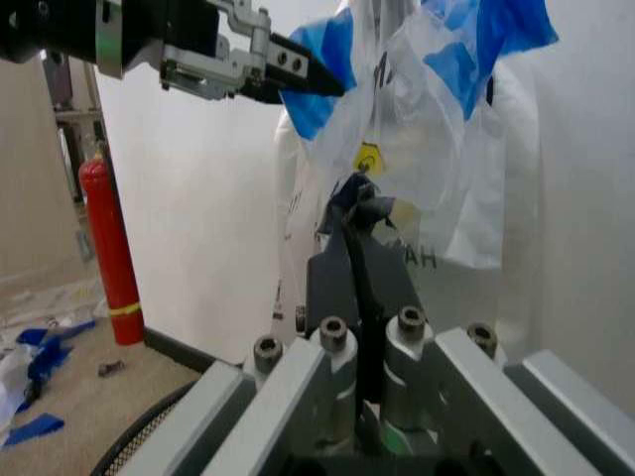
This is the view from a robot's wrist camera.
Is point (233, 123) less than 100 cm away from where the picture was taken?

Yep

Is point (611, 90) less than 73 cm away from where the picture was taken?

Yep

Is point (35, 319) less than 170 cm away from where the picture was taken?

Yep

Is point (54, 286) less than 300 cm away from where the picture was taken?

Yep

Is point (105, 332) less than 200 cm away from where the picture was taken?

Yep

